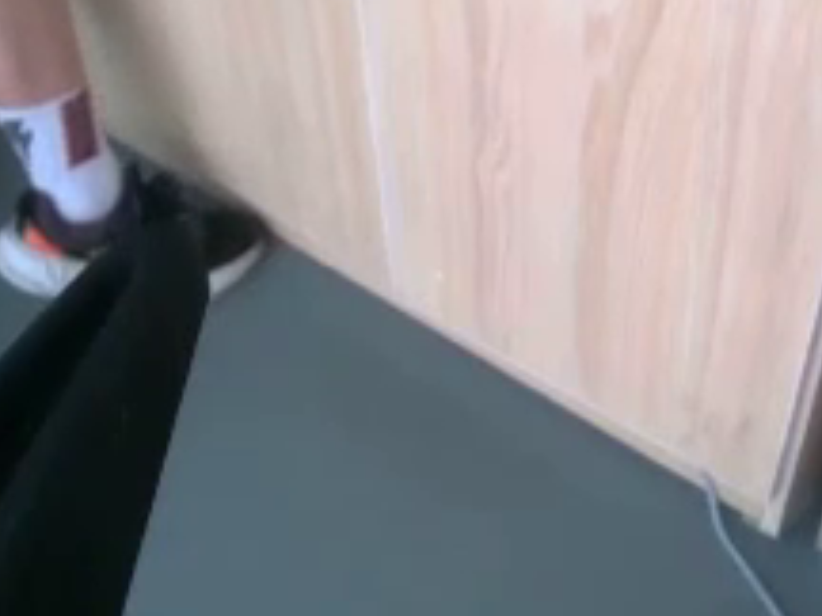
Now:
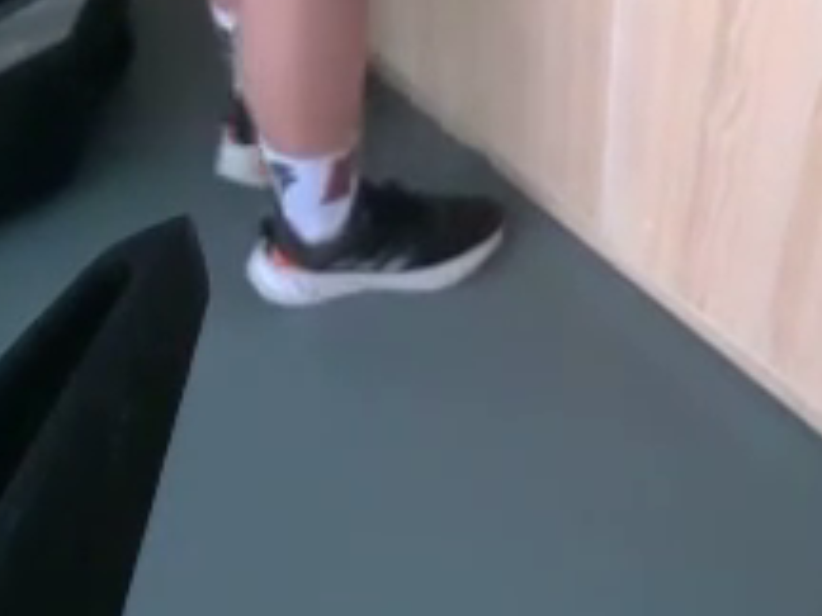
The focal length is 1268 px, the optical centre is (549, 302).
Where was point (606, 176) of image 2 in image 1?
[387, 230]
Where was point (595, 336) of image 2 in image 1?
[405, 392]
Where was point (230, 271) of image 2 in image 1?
hidden
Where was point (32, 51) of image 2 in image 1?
out of view
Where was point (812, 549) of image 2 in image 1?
[656, 576]
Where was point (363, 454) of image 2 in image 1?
[177, 561]
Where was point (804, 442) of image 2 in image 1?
[633, 467]
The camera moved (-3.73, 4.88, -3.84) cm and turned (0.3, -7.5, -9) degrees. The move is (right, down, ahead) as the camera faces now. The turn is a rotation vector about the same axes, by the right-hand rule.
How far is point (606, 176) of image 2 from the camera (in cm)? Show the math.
In image 1: (387, 230)
Lens distortion: small
With the camera's turn undone = (387, 230) rotated by (-0.3, 7.5, 9) degrees = (566, 226)
Parallax in y = 226 − 176 = 50 px
Pixels from centre = 226 − 302 = -76 px
Depth = (focal length × move down − pixels from centre × move ahead) ÷ parallax = (1268 × 4.88 − (-76) × (-3.84)) ÷ 50 = (6187.84 − 291.84) ÷ 50 = 5896 ÷ 50 = 117.9 cm
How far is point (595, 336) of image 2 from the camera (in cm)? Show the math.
In image 1: (405, 392)
Lens distortion: small
With the camera's turn undone = (405, 392) rotated by (-0.3, 7.5, 9) degrees = (558, 387)
Parallax in y = 387 − 336 = 51 px
Pixels from centre = 387 − 302 = 85 px
Depth = (focal length × move down − pixels from centre × move ahead) ÷ parallax = (1268 × 4.88 − 85 × (-3.84)) ÷ 51 = (6187.84 − (-326.4)) ÷ 51 = 6514.24 ÷ 51 = 127.7 cm
